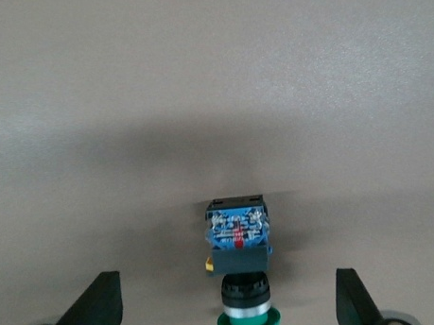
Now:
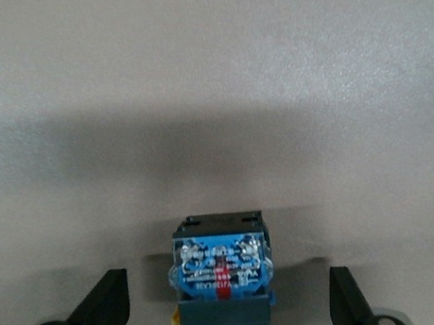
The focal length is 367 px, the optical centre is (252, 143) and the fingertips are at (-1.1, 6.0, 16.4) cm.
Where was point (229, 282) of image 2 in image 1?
[242, 237]
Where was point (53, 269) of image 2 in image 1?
[109, 229]
